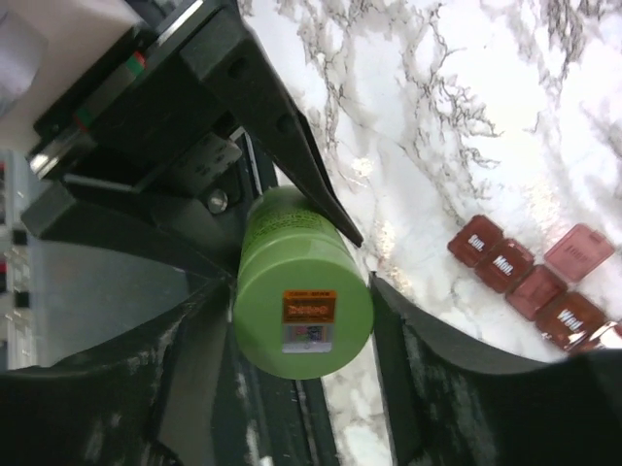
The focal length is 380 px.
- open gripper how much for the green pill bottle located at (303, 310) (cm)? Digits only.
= 4.7
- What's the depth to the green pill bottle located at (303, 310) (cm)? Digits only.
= 12.9
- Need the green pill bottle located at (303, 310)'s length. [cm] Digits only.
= 6.9
